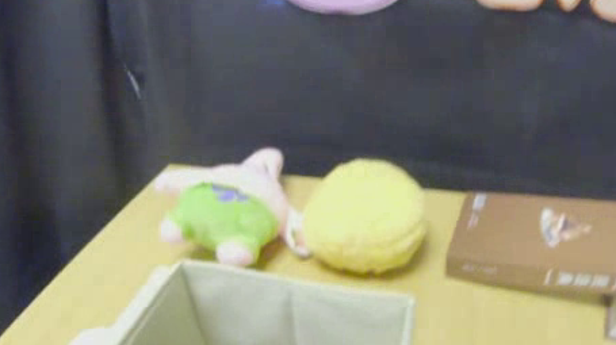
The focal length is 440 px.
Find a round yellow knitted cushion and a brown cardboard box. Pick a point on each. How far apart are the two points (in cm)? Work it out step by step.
Round yellow knitted cushion: pixel (368, 199), depth ≈ 55.6 cm
Brown cardboard box: pixel (543, 244), depth ≈ 52.3 cm
Difference across the image ≈ 24.0 cm
Depth difference = 55.6 − 52.3 = 3.3 cm
Distance = √(difference across the image² + depth difference²) = √(24.0² + 3.3²) = 24.2 cm
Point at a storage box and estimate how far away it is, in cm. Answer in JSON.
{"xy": [206, 311], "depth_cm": 38.3}
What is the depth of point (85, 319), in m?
0.530
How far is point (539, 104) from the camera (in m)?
0.734
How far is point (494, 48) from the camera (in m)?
0.704
